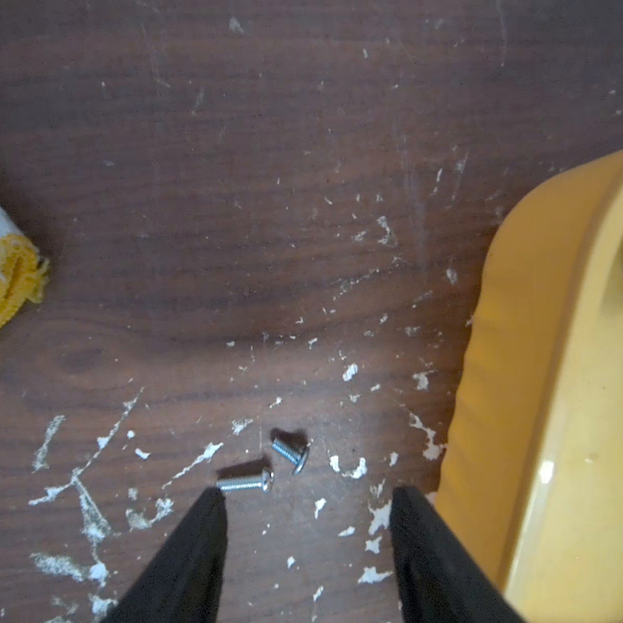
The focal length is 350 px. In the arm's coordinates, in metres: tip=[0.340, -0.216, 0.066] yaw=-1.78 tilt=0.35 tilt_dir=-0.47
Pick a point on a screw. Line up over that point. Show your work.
Screw: at (296, 455)
Where the gripper would land: (293, 416)
Offset right in the picture ~ 0.001 m
Offset up in the picture ~ -0.014 m
Picture right, in the arm's axes = (cos(yaw), sin(yaw)) = (cos(-1.78), sin(-1.78)) = (-0.208, -0.978)
Picture up, in the arm's axes = (-sin(yaw), cos(yaw)) = (0.978, -0.208)
Move = offset right * picture right + offset up * picture up = 0.001 * (-0.208, -0.978) + (-0.014) * (0.978, -0.208) = (-0.014, 0.002) m
New position = tip + move = (0.340, -0.216) + (-0.014, 0.002) = (0.326, -0.214) m
Distance to move = sqrt((-0.014)**2 + 0.002**2) = 0.014 m
Lined up already (within 0.02 m)? 0.014 < 0.02, so yes
